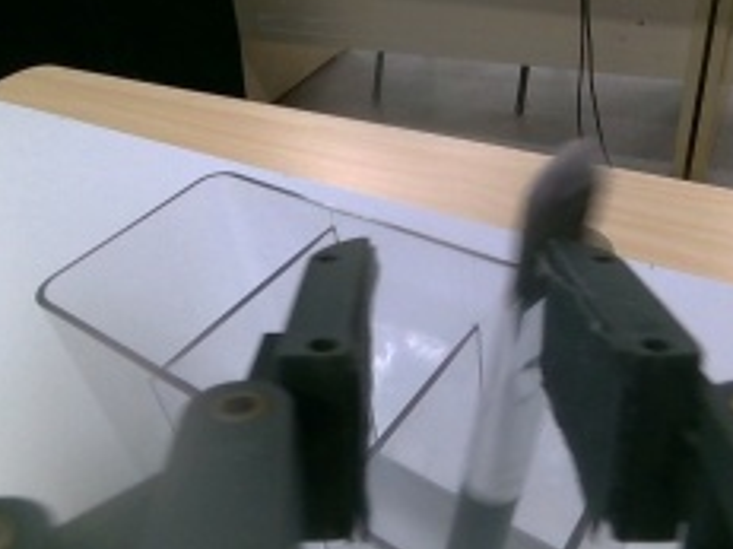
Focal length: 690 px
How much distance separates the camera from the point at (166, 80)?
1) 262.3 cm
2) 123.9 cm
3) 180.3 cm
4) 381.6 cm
2)
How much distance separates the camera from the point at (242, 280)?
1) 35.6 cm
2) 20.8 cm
2)
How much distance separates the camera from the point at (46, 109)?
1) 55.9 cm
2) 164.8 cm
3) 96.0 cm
1)
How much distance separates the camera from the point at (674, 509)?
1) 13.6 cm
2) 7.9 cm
2)
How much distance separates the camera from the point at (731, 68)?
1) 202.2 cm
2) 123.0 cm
2)
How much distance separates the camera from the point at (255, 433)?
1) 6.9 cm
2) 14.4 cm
1)
